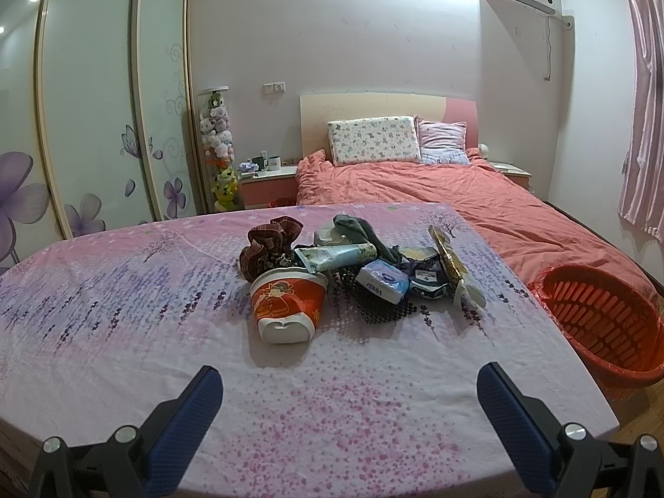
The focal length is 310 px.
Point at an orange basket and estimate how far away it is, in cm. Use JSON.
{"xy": [604, 323], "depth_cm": 44.7}
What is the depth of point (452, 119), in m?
2.183
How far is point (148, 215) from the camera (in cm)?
146.9
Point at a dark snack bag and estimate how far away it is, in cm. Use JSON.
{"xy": [426, 270], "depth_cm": 37.9}
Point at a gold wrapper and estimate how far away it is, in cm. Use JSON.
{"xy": [448, 259], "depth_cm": 37.5}
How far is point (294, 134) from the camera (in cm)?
218.9
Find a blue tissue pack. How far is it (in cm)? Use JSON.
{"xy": [383, 282], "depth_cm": 32.9}
